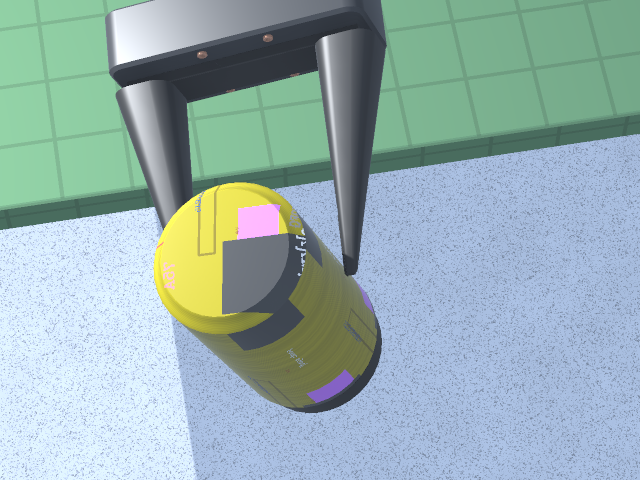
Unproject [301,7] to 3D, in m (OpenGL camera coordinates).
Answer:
(-0.009, 0.111, -1.126)

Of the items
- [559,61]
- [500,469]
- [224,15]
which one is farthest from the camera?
[500,469]

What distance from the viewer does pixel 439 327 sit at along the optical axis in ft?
7.42

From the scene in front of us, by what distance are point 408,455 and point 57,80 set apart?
76.2cm

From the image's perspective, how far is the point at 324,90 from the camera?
112.1 cm

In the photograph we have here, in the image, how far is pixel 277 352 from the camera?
1063 mm

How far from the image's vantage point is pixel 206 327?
3.402 feet

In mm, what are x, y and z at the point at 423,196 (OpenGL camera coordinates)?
(103, 43, -2331)

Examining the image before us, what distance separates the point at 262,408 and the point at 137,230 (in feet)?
0.75

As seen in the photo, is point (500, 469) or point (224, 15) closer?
point (224, 15)

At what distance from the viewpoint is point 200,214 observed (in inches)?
41.49

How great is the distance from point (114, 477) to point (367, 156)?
1128 mm

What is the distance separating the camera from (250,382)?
1.11 meters

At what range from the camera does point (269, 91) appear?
1.55 metres

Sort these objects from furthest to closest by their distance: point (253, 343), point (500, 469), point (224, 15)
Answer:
1. point (500, 469)
2. point (224, 15)
3. point (253, 343)

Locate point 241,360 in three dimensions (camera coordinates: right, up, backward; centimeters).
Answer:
(-3.6, -5.5, -107.0)

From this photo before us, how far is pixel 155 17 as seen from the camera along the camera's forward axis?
3.772ft

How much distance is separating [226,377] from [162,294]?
3.919 ft

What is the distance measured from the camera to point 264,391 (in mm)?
1117

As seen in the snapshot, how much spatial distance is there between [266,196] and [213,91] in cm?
13.2

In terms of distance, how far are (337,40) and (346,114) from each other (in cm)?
3.8

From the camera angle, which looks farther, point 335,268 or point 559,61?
point 559,61

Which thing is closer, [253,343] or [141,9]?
[253,343]
